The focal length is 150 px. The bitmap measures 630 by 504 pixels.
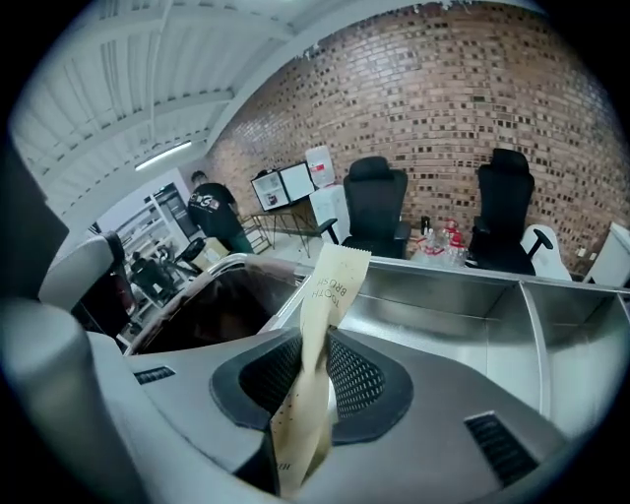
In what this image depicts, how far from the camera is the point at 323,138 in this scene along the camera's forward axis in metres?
1.950

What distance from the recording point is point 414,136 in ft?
4.076

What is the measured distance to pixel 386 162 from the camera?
3.694ft

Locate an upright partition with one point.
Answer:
(520,324)

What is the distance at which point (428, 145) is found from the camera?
3.960 ft

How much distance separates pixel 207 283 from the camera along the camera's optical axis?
0.379 m

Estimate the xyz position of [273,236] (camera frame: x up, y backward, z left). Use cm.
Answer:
(56.4, -414.2, 99.5)

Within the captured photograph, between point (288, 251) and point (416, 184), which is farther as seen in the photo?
point (288, 251)

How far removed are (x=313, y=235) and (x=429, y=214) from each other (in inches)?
95.89

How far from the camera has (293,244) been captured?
11.565ft

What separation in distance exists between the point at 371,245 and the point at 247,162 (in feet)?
12.037

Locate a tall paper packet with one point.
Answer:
(333,286)

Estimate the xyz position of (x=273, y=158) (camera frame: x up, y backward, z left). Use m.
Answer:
(2.095, -2.799, 0.746)

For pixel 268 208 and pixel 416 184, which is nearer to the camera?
pixel 416 184

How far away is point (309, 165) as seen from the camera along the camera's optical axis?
196.9 centimetres

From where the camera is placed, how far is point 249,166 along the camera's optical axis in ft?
11.063

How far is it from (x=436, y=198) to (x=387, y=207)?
0.964 meters

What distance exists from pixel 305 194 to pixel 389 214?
1607mm
